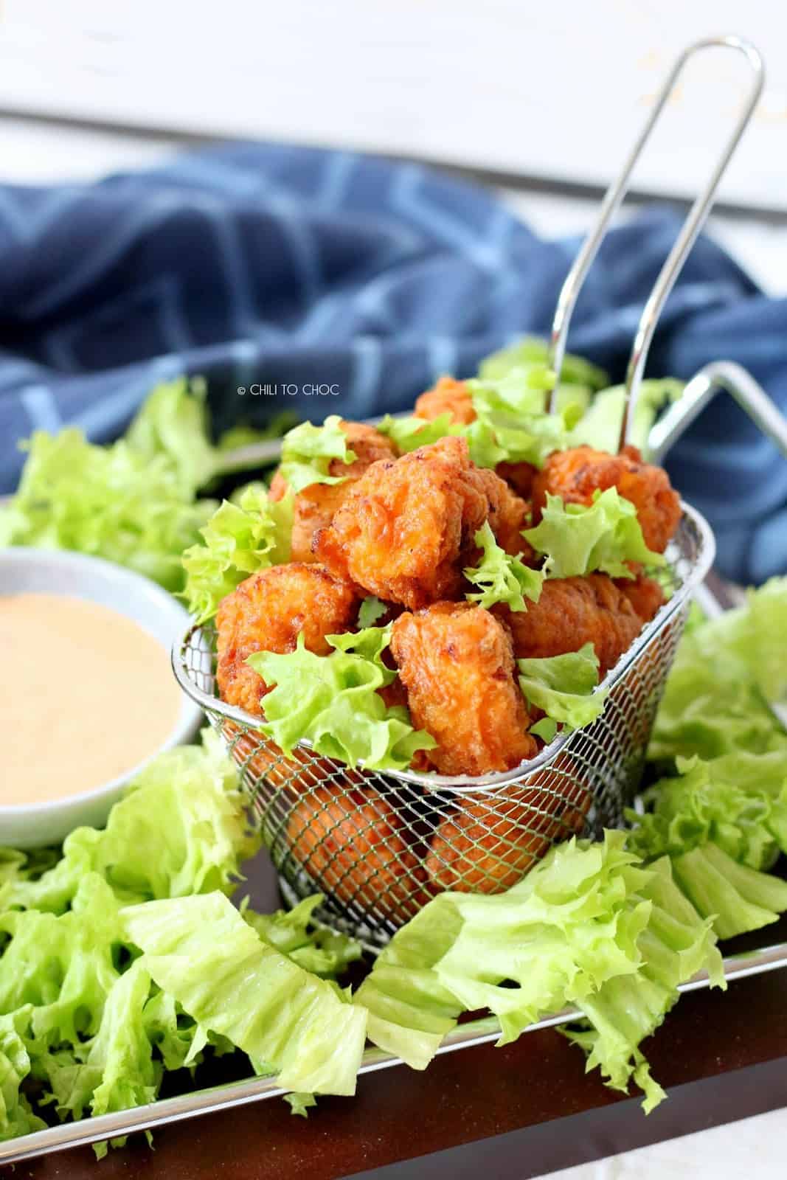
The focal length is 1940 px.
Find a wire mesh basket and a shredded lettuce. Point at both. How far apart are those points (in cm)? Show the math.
Wire mesh basket: at (438, 812), depth ≈ 38.1 cm
Shredded lettuce: at (546, 959), depth ≈ 37.3 cm
Offset in the image plane ≈ 3.4 cm
Depth offset = 38.1 − 37.3 = 0.8 cm
Straight-line distance = √(offset in the image plane² + depth offset²) = √(3.4² + 0.8²) = 3.5 cm
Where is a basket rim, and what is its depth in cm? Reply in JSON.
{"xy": [554, 746], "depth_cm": 37.1}
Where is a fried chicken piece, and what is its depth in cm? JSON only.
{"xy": [408, 525], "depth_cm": 37.1}
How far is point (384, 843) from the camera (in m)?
0.39
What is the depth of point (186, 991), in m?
0.38
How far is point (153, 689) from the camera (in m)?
0.47
